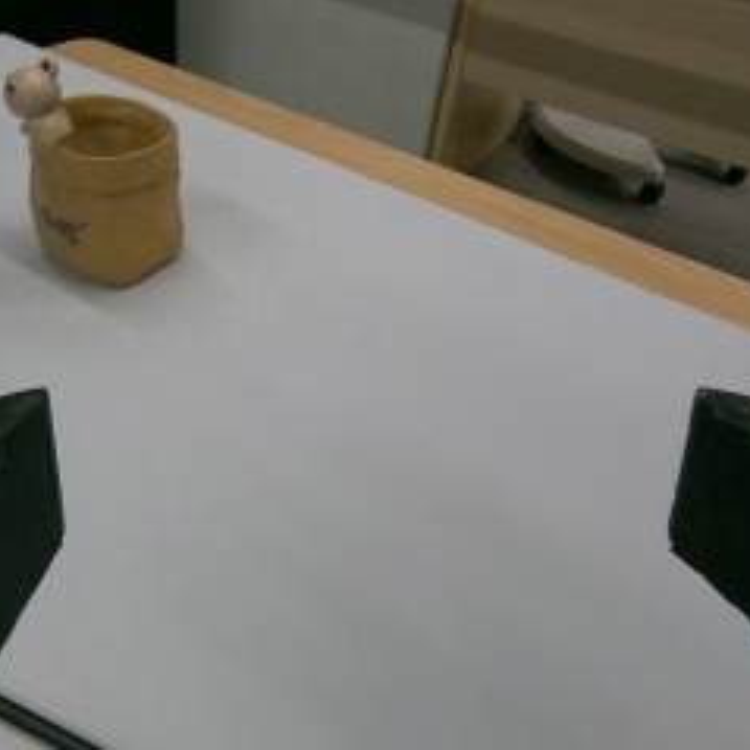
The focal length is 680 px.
<question>How wide is the cup, for grasping purposes? (in mm) Number only.</question>
<answer>78</answer>
<question>I want to know how far the wooden strip is from the camera. (in mm) Number only.</question>
<answer>495</answer>
